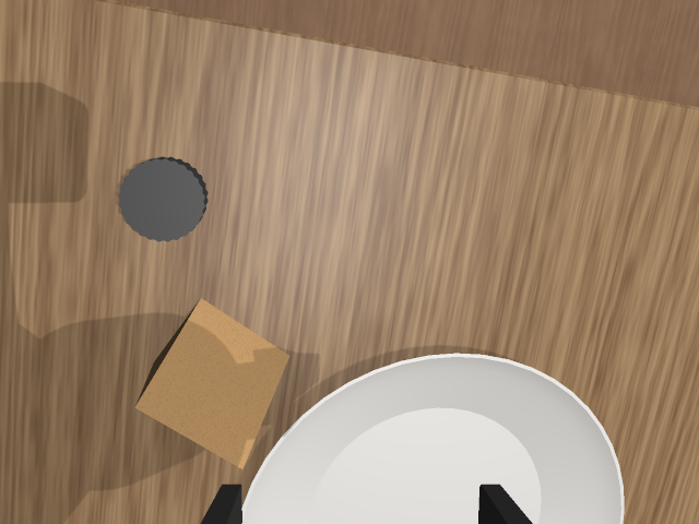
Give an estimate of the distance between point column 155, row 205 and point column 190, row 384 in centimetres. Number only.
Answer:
9
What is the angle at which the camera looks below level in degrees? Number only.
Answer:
75
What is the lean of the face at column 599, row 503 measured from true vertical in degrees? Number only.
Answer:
60
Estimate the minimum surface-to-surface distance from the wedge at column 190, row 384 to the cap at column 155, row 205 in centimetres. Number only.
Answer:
4
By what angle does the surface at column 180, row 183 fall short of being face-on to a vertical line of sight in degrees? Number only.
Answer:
0
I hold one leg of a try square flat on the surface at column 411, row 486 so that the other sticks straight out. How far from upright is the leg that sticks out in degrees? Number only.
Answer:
0
